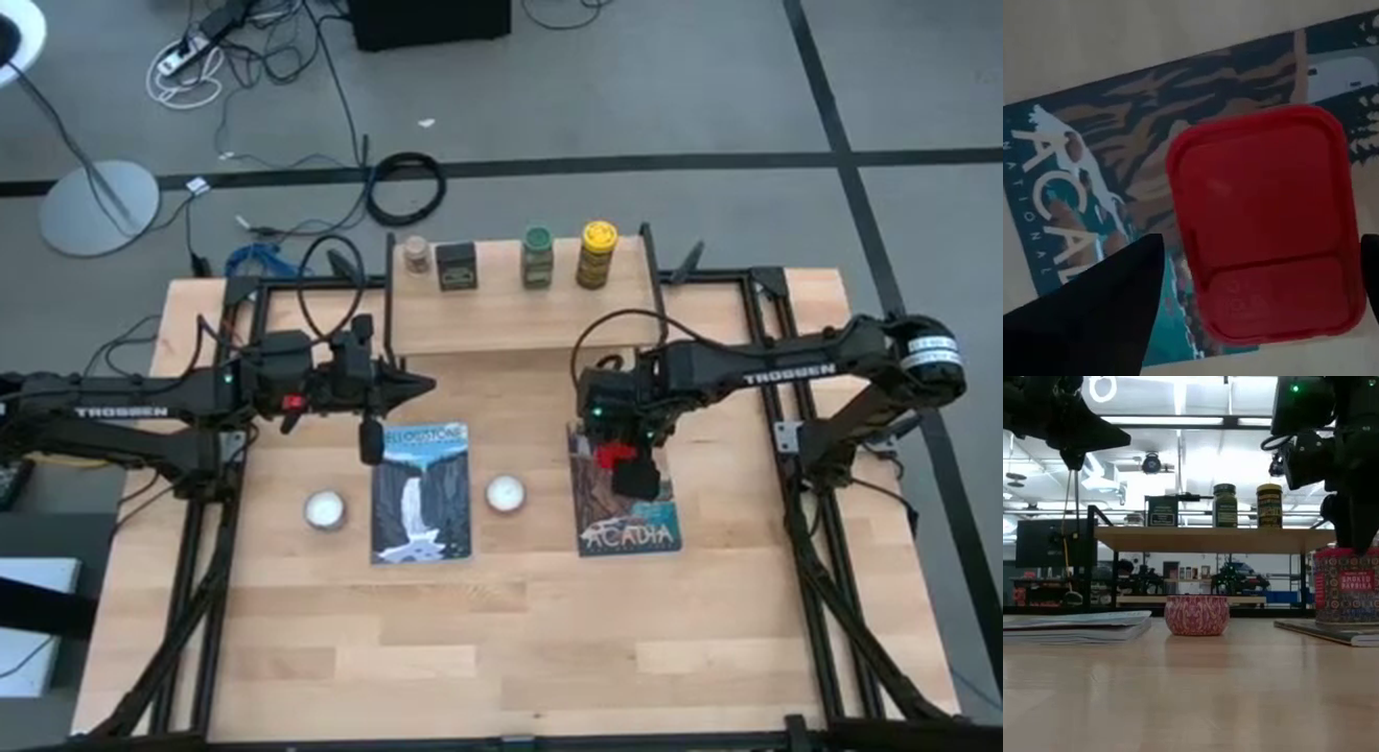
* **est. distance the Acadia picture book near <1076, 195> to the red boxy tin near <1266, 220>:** 0.13 m
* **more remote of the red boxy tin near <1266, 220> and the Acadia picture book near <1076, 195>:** The Acadia picture book
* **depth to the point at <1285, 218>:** 0.10 m
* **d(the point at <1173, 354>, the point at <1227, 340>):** 0.11 m
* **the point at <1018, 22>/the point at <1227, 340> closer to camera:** The point at <1227, 340>
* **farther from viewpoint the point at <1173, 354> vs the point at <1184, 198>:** The point at <1173, 354>
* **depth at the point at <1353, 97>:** 0.16 m
